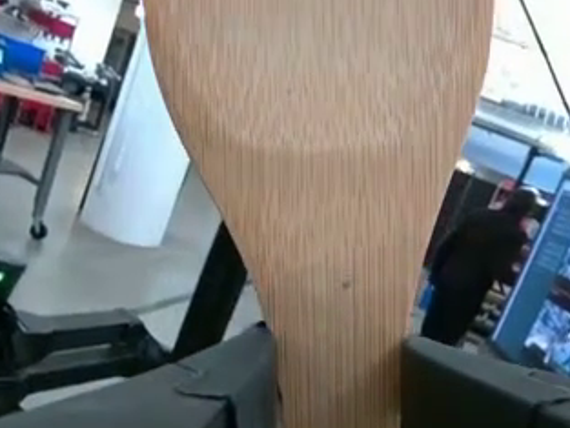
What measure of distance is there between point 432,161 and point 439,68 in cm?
1.6

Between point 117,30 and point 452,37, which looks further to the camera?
point 117,30

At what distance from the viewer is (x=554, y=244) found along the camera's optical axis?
123.7cm

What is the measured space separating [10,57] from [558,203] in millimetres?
3588

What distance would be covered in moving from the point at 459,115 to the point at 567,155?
521.6cm

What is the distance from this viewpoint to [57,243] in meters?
4.288

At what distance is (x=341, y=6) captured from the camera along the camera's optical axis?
104mm

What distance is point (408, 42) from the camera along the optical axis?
0.104 m

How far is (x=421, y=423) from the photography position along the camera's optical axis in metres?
0.088

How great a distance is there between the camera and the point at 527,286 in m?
1.277

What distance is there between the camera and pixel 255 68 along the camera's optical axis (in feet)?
0.341

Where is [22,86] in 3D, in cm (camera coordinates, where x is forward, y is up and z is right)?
(373.6, 78.6, -162.6)

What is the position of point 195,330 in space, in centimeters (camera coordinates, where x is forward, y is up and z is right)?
(59.1, -11.8, -9.0)

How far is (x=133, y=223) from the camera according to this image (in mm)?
4819

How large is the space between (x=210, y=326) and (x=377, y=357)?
1.653 feet

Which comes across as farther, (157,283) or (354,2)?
(157,283)

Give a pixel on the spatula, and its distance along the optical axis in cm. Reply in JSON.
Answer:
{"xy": [323, 166], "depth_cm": 10.3}

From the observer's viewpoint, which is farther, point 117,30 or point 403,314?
point 117,30
